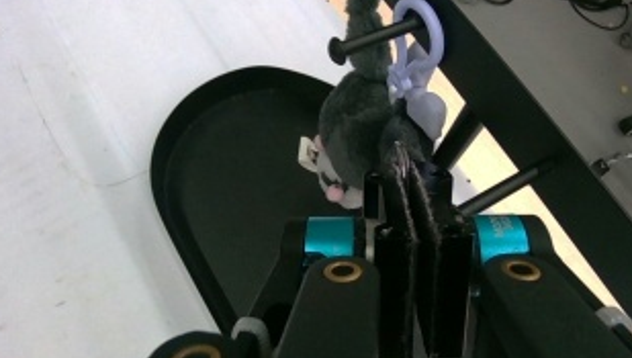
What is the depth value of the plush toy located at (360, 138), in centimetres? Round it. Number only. 20
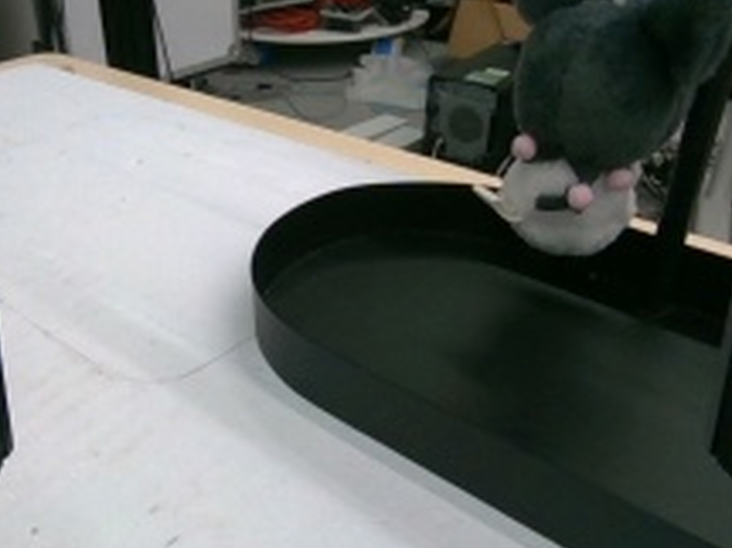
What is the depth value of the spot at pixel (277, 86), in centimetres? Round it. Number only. 275
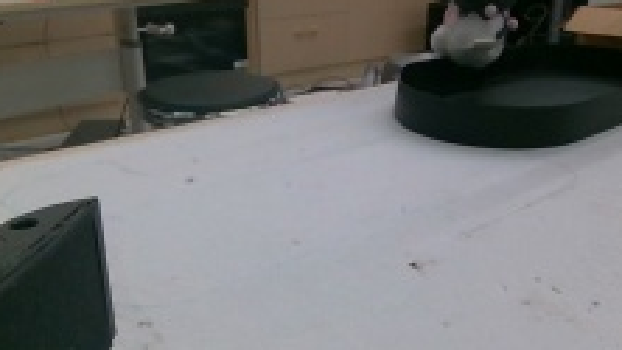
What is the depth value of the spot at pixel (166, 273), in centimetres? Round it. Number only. 26
